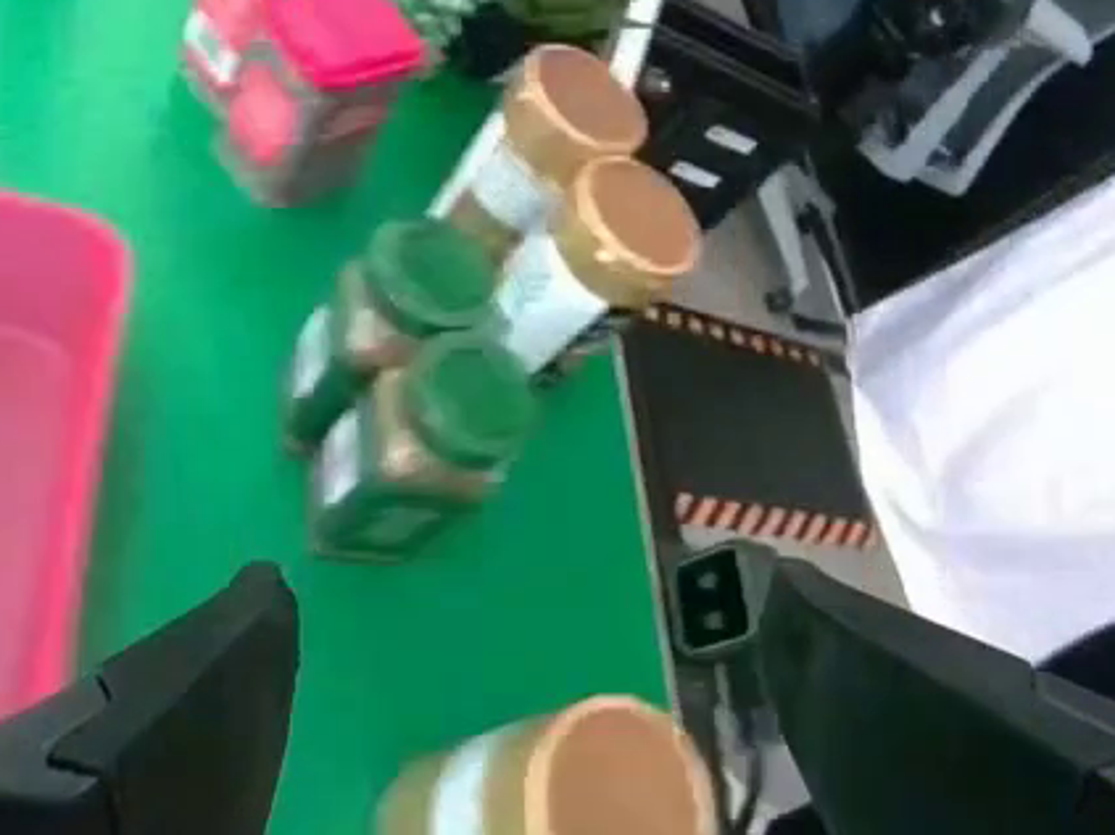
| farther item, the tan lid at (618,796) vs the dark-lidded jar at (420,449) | dark-lidded jar |
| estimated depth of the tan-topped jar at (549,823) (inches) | 8.6 |
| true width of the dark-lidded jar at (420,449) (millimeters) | 50 |
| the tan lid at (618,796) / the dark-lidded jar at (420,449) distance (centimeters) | 11.4 |
